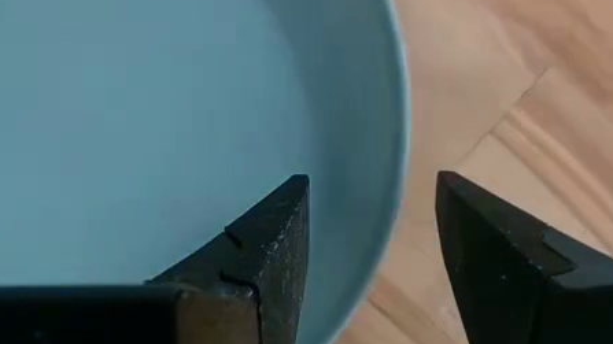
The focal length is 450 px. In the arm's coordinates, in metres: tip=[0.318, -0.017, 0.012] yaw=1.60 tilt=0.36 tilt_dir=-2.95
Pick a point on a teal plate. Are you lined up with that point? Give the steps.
Teal plate: at (146, 51)
Going straight down, the gripper lands at: (372, 183)
Offset right in the picture: about -0.066 m
Offset up in the picture: about 0.037 m
Picture right, in the arm's axes = (cos(yaw), sin(yaw)) = (cos(1.60), sin(1.60)) = (-0.029, 1.000)
Picture up, in the arm's axes = (-sin(yaw), cos(yaw)) = (-1.000, -0.029)
Move = offset right * picture right + offset up * picture up = -0.066 * (-0.029, 1.000) + 0.037 * (-1.000, -0.029) = (-0.035, -0.067) m
Target = tip + move = (0.318, -0.017) + (-0.035, -0.067) = (0.283, -0.084) m
Length of the move = sqrt((-0.035)^2 + (-0.067)^2) = 0.076 m
Lined up (within 0.02 m)? 0.076 >= 0.02, so no
